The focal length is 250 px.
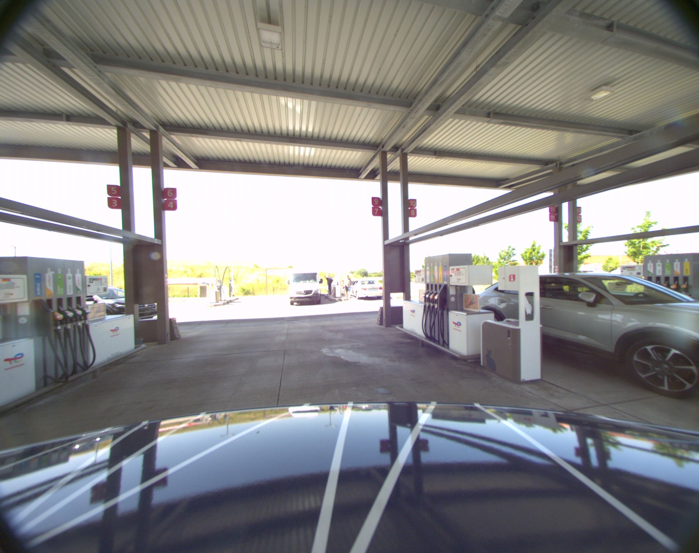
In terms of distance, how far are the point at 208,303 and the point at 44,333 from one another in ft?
46.5

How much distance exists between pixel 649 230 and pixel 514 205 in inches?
1095

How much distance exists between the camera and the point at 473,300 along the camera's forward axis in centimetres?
479

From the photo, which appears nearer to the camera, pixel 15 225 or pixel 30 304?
pixel 15 225

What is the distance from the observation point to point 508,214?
3310mm

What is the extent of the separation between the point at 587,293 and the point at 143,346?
9.79 m

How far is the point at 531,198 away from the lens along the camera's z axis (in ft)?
9.33

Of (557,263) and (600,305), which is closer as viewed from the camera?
(600,305)

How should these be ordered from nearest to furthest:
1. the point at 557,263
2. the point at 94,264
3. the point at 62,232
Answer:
the point at 62,232 → the point at 557,263 → the point at 94,264

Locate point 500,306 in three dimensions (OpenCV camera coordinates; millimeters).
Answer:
(3260, 597, 5348)

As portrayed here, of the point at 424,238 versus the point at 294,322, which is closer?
the point at 424,238

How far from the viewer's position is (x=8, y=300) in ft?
10.4

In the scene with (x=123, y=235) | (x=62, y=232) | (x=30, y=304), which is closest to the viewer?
(x=30, y=304)

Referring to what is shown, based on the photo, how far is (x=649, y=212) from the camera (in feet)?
64.6

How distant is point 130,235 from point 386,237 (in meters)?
6.92

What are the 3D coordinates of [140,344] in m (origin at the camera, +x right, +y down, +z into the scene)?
(-5.65, 1.74, 6.61)

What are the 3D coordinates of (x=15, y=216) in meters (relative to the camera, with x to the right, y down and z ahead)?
(-4.26, -0.80, 3.11)

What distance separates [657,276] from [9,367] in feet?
44.2

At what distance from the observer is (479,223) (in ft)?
12.5

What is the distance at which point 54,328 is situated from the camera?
364cm

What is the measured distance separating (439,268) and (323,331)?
15.1 ft

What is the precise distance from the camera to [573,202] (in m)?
3.03

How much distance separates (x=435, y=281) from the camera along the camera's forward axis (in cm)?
517
